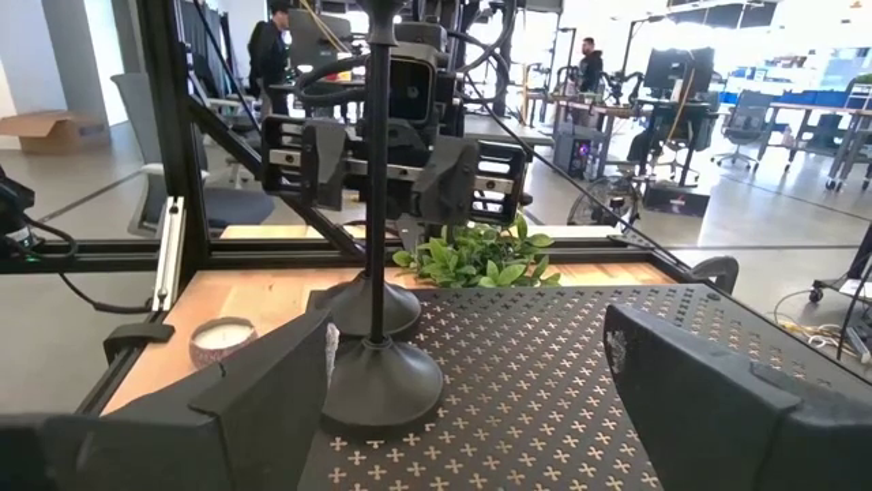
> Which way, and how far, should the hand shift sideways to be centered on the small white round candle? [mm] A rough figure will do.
216 mm to the left.
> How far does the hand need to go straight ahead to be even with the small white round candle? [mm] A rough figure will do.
286 mm.
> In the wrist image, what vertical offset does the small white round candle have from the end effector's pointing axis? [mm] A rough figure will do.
184 mm down.
